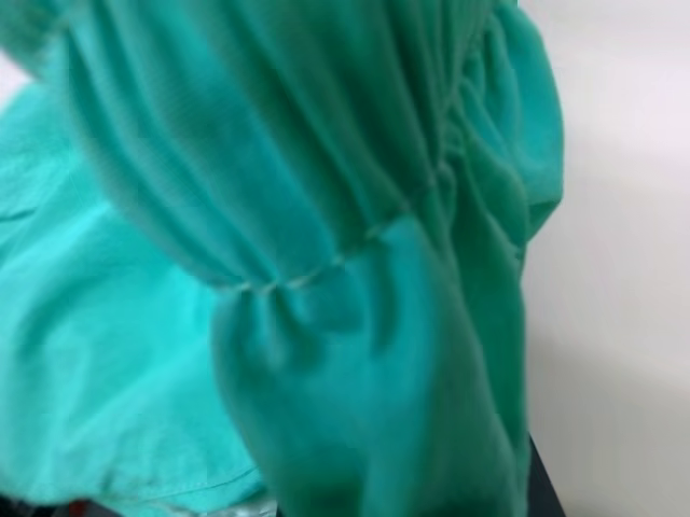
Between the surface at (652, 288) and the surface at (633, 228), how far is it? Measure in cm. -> They're about 2.7 cm apart.
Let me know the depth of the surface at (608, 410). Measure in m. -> About 0.160 m from the camera.
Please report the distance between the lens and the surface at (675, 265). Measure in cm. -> Close to 17.5 cm.
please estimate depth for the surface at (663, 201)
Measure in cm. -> Around 18.3 cm.
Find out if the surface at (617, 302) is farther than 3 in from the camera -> yes
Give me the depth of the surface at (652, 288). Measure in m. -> Its depth is about 0.172 m.
